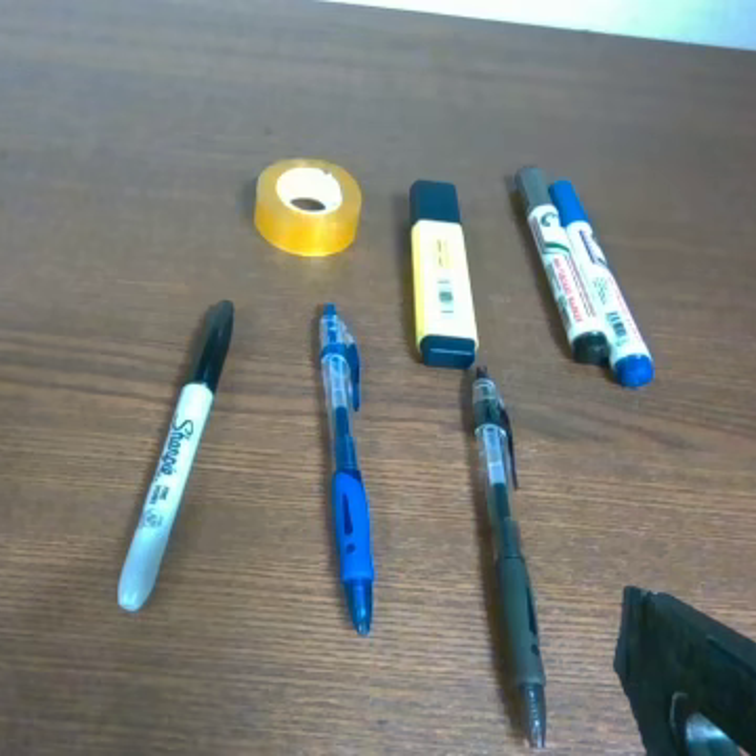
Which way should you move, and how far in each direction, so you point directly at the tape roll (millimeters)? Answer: 5 mm right and 9 mm up
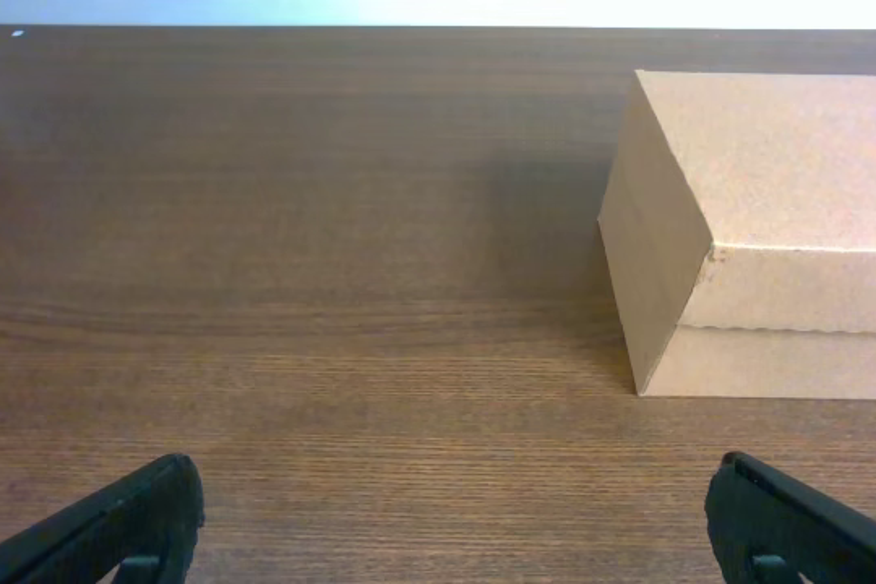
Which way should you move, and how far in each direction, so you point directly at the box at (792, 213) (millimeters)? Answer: 120 mm right and 15 mm up
